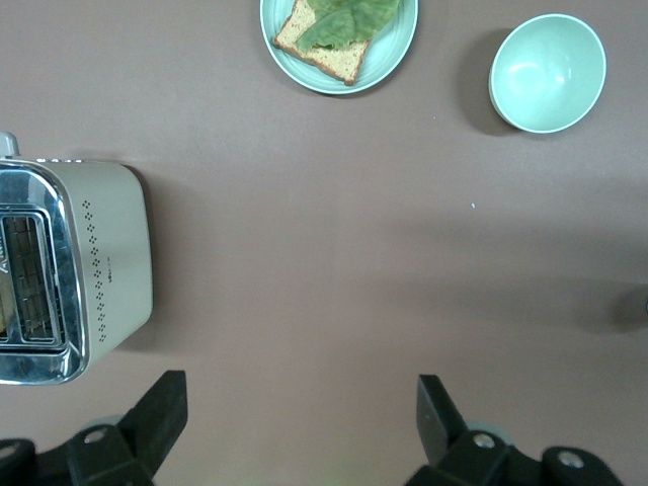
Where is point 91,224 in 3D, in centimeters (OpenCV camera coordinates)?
(-26.5, -2.6, 43.9)

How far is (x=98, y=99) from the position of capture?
21.57 inches

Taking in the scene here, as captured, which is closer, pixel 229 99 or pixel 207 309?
pixel 229 99

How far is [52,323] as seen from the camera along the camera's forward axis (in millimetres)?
436

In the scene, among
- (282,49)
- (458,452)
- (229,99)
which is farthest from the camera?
(229,99)

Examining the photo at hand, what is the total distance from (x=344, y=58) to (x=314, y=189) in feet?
0.580

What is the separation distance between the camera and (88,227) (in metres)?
0.433

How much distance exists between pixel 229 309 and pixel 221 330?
3.8 cm

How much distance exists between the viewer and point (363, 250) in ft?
1.894

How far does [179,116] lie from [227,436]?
0.512 meters

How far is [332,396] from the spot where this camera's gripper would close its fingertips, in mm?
496

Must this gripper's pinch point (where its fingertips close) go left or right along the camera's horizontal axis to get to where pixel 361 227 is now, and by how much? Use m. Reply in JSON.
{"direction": "right", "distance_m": 0.061}

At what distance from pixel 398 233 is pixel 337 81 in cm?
22.6

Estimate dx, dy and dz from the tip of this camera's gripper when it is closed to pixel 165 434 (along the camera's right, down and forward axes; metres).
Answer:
(-0.045, 0.002, -0.031)

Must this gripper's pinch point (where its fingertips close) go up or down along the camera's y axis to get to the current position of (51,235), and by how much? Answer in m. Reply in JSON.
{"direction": "up", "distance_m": 0.075}

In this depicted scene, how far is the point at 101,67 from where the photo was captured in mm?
539

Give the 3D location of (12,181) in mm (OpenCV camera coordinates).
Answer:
(-320, -67, 396)

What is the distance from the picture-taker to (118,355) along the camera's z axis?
628 mm

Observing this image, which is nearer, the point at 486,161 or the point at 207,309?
the point at 486,161

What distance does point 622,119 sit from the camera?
52.7 cm

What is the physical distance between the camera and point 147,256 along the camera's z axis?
565 mm

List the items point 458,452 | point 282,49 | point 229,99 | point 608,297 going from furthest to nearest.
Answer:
point 608,297
point 229,99
point 282,49
point 458,452

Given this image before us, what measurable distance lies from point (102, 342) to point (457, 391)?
0.511 m

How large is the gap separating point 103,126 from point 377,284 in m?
0.456

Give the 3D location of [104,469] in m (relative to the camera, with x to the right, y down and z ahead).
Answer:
(-0.052, 0.052, 0.091)

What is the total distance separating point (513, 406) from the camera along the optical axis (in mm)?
619

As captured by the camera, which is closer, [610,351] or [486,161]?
[486,161]
